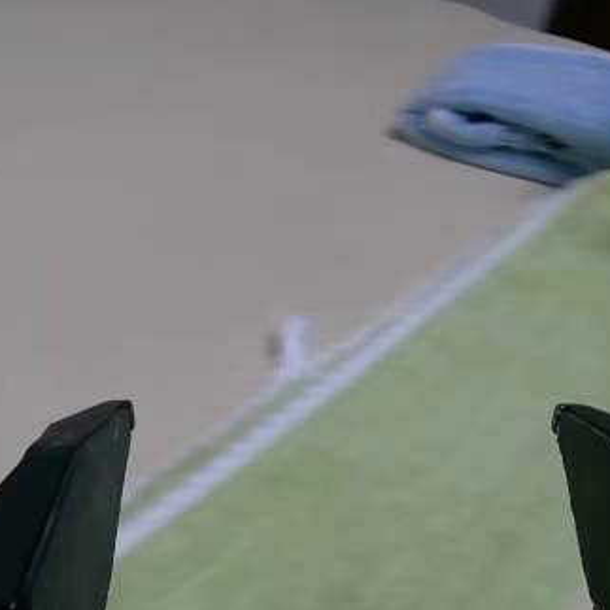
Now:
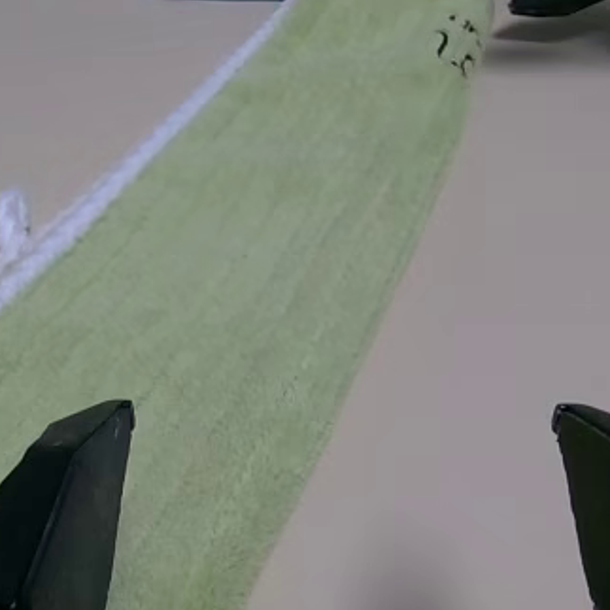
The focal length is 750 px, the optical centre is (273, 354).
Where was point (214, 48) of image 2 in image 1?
[479, 218]
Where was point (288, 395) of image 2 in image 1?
[532, 583]
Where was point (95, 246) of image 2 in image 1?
[370, 389]
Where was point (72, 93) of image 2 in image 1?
[352, 232]
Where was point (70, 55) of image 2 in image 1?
[352, 195]
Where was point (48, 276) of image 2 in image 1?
[329, 407]
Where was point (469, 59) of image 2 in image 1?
out of view
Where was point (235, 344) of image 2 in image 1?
[489, 520]
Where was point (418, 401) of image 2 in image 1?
out of view
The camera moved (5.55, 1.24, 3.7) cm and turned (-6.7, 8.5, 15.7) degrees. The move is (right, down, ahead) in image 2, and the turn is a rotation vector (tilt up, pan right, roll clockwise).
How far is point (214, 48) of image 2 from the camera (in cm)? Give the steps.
Match in image 1: (479, 218)
Lens distortion: small
Without the rotation = (479, 218) rotated by (6.7, -8.5, -15.7) degrees = (313, 94)
Parallax in x = 313 - 214 = 99 px
Pixels from centre = 313 - 273 = 40 px
Depth = (focal length * move right - pixels from centre * move ahead) / parallax = (750 * 5.55 - 40 * 3.7) / 99 = (4162.5 - 148) / 99 = 4014.5 / 99 = 40.6 cm
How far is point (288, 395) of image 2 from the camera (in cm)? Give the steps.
Match in image 1: (532, 583)
Lens distortion: small
Without the rotation = (532, 583) rotated by (6.7, -8.5, -15.7) degrees = (446, 425)
Parallax in x = 446 - 288 = 158 px
Pixels from centre = 446 - 273 = 173 px
Depth = (focal length * move right - pixels from centre * move ahead) / parallax = (750 * 5.55 - 173 * 3.7) / 158 = (4162.5 - 640.1) / 158 = 3522.4 / 158 = 22.3 cm
